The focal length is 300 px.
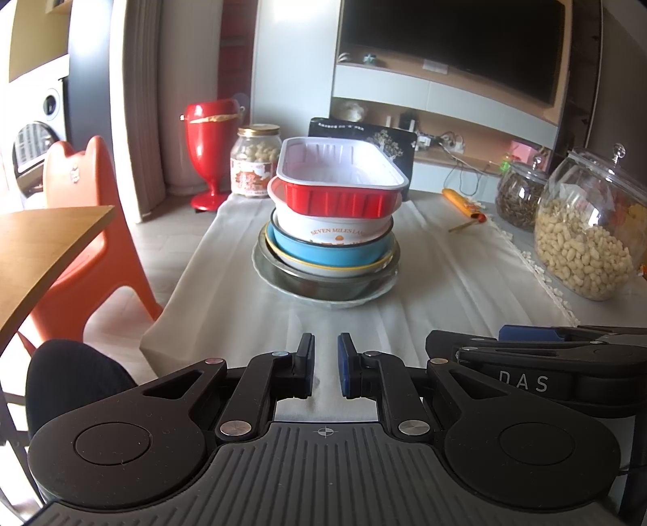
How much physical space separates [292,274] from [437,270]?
0.254 meters

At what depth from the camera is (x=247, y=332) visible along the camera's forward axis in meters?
0.316

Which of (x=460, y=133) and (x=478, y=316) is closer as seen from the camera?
(x=478, y=316)

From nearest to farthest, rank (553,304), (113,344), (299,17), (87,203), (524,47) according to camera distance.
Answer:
(553,304) → (87,203) → (113,344) → (299,17) → (524,47)

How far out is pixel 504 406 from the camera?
0.200 feet

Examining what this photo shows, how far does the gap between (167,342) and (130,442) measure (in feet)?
0.901

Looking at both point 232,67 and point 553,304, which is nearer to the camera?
point 553,304

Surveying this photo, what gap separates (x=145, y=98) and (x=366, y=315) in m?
1.516

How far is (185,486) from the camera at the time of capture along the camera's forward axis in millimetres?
40

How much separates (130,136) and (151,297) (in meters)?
0.852

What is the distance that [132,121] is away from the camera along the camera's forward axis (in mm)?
1076

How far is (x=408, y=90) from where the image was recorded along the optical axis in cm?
153.0

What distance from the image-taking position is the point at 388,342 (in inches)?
12.71

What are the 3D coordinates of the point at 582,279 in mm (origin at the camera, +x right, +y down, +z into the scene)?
(473, 24, 403)

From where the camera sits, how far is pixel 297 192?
0.805ft

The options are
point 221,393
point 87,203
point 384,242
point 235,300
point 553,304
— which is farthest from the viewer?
point 87,203

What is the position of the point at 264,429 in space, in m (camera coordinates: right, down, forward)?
(-0.014, 0.037, 0.060)

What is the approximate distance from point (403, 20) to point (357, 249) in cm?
185.3

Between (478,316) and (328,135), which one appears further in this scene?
(328,135)

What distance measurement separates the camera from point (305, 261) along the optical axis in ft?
1.000

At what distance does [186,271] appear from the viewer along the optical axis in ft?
1.276

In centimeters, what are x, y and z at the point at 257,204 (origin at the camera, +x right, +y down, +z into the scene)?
(-13.1, -12.3, 58.0)

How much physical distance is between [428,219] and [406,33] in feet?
5.158
